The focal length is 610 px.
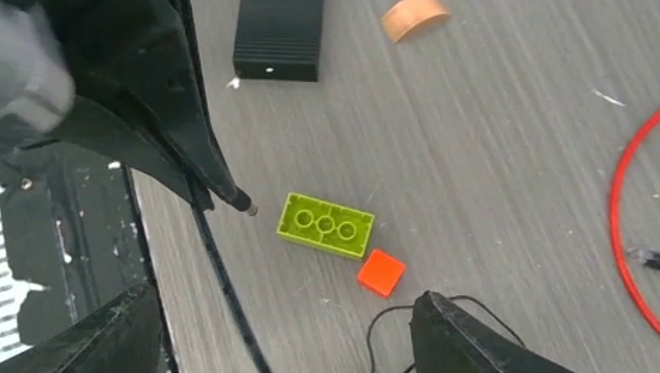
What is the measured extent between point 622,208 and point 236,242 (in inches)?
11.30

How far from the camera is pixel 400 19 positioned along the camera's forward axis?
0.50 meters

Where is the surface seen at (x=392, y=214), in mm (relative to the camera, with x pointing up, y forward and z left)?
(-21, 462, -46)

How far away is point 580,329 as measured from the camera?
434 millimetres

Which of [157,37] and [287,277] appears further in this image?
[287,277]

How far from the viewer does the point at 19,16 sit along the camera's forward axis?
0.08 m

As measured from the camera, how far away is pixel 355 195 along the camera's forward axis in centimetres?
46.7

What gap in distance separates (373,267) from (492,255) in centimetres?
9.3

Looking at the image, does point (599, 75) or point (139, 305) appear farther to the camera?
point (599, 75)

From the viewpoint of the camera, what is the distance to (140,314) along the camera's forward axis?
4.97 inches

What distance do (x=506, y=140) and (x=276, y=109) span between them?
0.591 feet

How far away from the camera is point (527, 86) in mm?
493

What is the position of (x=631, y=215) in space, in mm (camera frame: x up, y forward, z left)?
(-22, 460, -221)

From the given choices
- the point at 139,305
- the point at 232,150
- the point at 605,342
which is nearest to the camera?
the point at 139,305

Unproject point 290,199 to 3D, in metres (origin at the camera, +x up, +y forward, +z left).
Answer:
(-0.010, 0.448, 0.030)

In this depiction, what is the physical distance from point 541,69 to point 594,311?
19.1 cm

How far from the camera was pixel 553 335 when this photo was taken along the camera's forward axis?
0.43 metres

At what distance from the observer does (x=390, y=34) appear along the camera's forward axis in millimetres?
505

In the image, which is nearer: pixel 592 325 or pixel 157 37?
pixel 157 37

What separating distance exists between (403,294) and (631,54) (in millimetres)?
265

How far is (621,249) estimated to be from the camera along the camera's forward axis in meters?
0.45

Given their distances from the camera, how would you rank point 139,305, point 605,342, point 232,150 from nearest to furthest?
point 139,305
point 605,342
point 232,150

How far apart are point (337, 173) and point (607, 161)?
8.01 inches
